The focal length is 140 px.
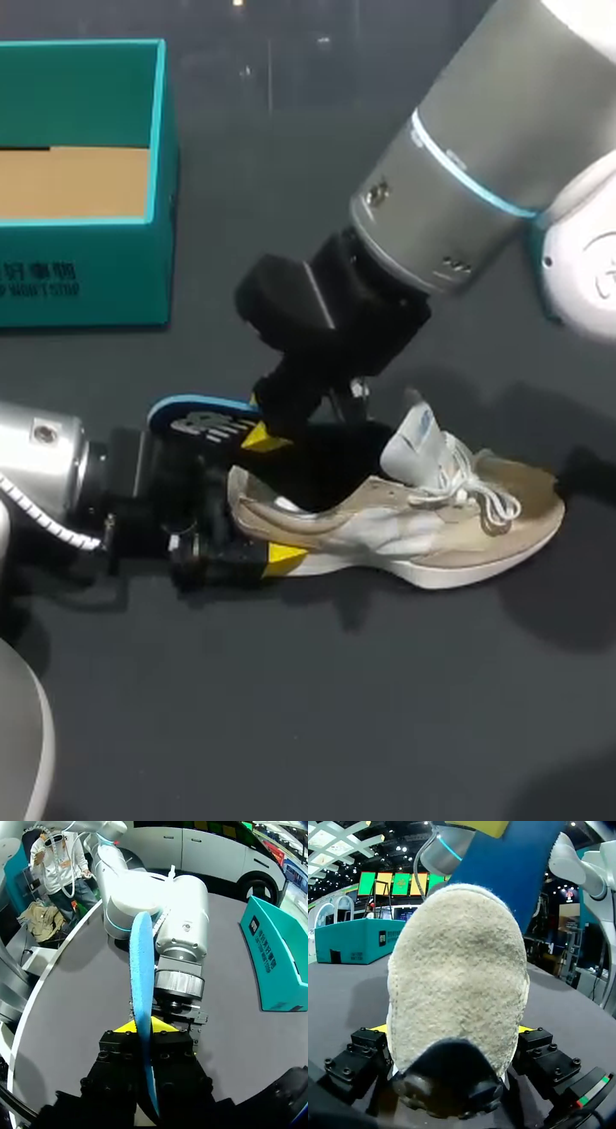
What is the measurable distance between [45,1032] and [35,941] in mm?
1040

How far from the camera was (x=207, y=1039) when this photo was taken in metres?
0.242

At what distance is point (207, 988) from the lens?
30.6cm

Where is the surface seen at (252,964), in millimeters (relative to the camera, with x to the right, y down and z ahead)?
(310, -27, 342)

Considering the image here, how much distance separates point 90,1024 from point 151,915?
0.255 metres

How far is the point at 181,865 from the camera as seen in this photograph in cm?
165.9

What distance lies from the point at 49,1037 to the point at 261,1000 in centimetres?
54.4

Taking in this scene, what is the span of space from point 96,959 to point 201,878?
2.362 metres

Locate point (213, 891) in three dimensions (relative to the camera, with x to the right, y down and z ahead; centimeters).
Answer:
(110.0, -147.8, 195.9)

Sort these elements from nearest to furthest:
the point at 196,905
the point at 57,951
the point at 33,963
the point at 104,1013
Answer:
the point at 196,905 → the point at 104,1013 → the point at 57,951 → the point at 33,963

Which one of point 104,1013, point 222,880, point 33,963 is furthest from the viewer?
point 222,880

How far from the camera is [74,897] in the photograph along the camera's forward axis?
96.0 centimetres

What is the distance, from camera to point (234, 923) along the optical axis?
0.451m

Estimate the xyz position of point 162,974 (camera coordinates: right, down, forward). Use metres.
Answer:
(0.010, -0.001, 0.156)

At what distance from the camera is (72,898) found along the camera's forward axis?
3.222 ft

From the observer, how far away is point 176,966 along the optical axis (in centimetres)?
18.9

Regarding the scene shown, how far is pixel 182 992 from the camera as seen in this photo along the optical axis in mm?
145

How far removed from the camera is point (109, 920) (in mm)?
269

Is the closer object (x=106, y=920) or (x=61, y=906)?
(x=106, y=920)

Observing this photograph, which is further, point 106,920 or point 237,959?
point 237,959

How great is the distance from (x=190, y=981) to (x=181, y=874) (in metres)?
2.432

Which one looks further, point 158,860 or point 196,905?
point 158,860

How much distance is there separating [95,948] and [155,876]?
268 mm
